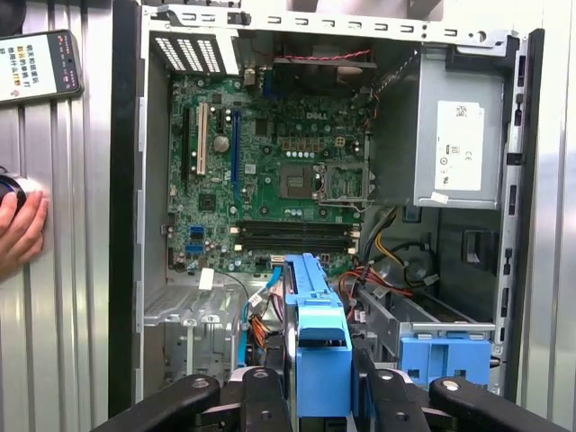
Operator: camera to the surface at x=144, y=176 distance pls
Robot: 0.293 meters
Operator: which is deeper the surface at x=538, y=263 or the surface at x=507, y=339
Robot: The surface at x=538, y=263
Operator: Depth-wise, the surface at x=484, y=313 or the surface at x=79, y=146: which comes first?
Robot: The surface at x=484, y=313
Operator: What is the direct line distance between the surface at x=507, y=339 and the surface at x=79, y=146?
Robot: 0.524 meters
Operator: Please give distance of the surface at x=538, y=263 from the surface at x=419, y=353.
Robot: 0.298 meters
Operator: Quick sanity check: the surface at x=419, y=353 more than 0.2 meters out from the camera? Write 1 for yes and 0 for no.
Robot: 1
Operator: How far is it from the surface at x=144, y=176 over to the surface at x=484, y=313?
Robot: 0.348 meters
